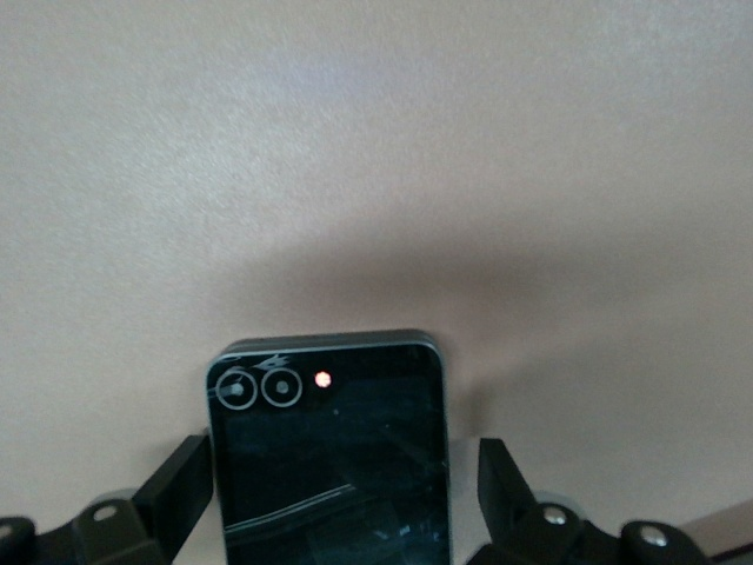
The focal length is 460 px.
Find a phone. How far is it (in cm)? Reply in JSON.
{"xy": [331, 424], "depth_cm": 14.1}
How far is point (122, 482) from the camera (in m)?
0.156
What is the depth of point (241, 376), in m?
0.139
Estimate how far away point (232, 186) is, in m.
0.143
